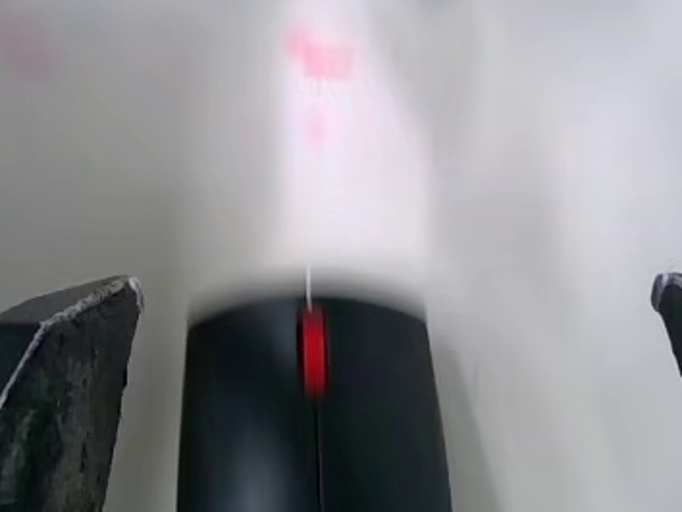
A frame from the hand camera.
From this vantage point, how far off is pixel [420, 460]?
I'd say 16.2 cm.
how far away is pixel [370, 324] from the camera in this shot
Roughly 17.2 cm from the viewpoint.
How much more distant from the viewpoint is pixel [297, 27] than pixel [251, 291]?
Looks like 3.0 cm.
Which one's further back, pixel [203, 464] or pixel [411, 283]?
Pixel [411, 283] is further away.
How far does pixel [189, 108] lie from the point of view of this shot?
It's roughly 21.1 cm from the lens.
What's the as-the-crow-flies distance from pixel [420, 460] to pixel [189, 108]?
Around 11.5 cm, point to point.
